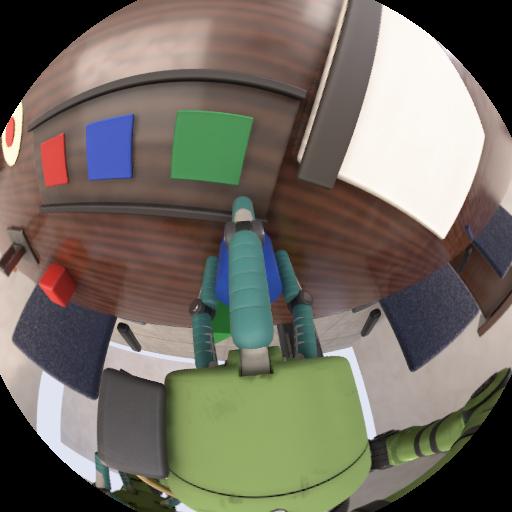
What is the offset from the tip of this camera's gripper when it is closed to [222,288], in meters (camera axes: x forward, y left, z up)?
(-0.019, 0.015, -0.026)

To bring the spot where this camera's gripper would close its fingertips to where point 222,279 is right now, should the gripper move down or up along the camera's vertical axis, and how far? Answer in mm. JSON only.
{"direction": "down", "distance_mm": 19}

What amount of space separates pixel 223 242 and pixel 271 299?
60mm

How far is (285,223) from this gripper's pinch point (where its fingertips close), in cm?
4.4

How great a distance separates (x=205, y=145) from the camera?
8.6 cm

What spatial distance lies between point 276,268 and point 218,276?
0.04 meters

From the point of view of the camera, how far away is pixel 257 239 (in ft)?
0.22

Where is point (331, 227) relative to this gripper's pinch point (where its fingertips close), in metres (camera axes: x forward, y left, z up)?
(0.020, -0.081, 0.024)

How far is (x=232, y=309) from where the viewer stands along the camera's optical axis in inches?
2.03

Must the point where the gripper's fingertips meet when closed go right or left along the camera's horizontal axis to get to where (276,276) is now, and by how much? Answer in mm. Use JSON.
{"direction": "right", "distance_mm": 21}

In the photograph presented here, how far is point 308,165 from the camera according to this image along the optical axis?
0.10 m

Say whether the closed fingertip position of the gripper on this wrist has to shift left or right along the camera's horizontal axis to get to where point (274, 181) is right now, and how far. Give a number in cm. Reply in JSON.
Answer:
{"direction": "right", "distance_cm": 2.0}

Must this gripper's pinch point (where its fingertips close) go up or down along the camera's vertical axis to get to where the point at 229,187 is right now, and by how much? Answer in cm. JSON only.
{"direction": "up", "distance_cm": 4.4}

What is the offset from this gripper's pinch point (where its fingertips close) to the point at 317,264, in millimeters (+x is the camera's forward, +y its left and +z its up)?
(53, -78, -14)

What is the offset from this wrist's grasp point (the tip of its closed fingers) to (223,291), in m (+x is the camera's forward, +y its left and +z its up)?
(-0.017, 0.015, -0.029)

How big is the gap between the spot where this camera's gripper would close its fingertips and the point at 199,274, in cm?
7.4

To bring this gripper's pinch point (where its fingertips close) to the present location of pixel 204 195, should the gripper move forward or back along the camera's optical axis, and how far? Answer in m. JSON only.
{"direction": "back", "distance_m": 0.021}

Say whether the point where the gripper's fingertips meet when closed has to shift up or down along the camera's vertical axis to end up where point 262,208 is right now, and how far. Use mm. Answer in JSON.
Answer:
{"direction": "up", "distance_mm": 32}

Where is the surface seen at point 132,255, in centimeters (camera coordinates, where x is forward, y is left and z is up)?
(15.0, 13.4, 0.1)
